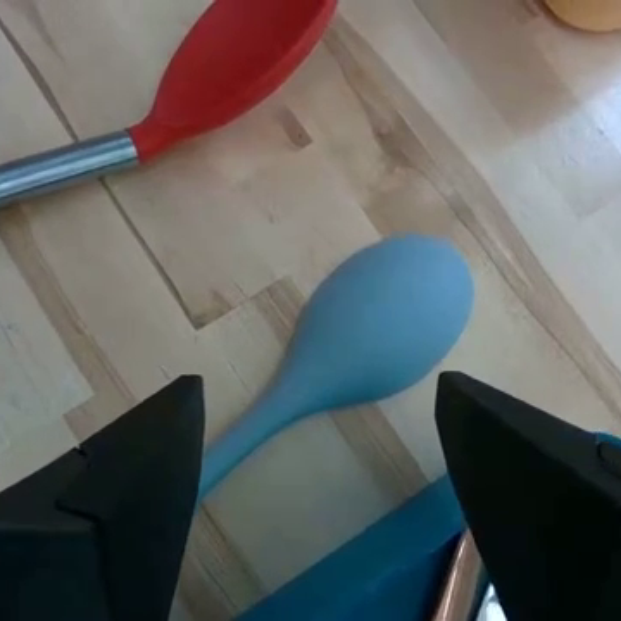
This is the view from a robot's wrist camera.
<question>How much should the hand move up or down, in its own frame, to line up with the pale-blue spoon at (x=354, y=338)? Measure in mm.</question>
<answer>31 mm down</answer>
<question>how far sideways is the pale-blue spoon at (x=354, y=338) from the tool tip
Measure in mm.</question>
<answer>18 mm to the right</answer>
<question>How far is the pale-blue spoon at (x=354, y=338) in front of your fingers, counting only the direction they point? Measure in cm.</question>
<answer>about 10.2 cm</answer>
